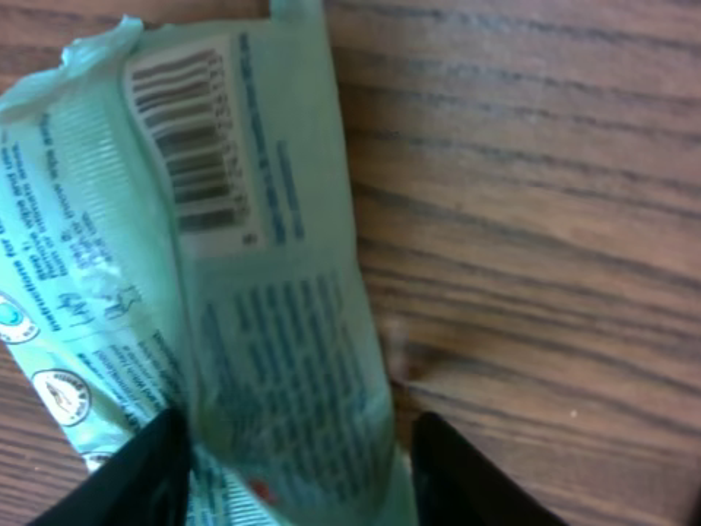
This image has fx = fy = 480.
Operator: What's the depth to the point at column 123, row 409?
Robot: 9.0 cm
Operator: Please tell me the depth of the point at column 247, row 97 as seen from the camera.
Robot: 6.7 cm
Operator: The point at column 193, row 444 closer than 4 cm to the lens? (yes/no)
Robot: No
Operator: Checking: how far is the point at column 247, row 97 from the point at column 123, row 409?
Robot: 6.5 cm
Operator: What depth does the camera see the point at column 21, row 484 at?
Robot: 11.9 cm
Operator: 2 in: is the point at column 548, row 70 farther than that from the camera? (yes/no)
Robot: Yes
